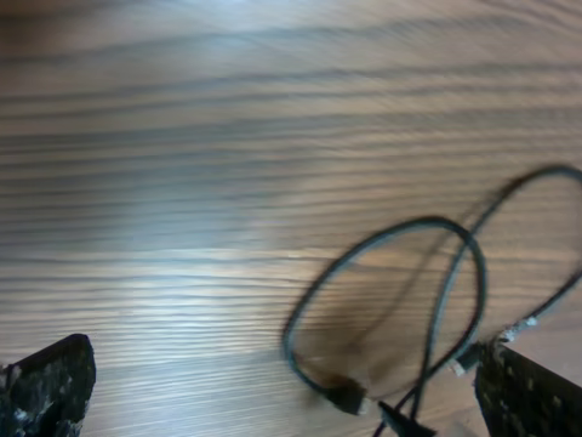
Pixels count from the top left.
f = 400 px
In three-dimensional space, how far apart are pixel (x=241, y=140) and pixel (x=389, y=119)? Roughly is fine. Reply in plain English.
Just about 0.07 metres.

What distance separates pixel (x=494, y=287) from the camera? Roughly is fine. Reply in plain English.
0.27 metres, roughly.

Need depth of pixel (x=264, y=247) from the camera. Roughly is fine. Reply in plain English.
Depth: 0.19 metres.

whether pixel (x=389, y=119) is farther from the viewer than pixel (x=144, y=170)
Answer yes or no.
Yes.

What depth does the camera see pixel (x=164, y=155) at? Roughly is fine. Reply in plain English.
Depth: 0.15 metres.

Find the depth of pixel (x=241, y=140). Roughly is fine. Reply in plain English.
Roughly 0.16 metres from the viewpoint.

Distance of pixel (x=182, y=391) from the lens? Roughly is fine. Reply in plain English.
Somewhere near 0.22 metres.

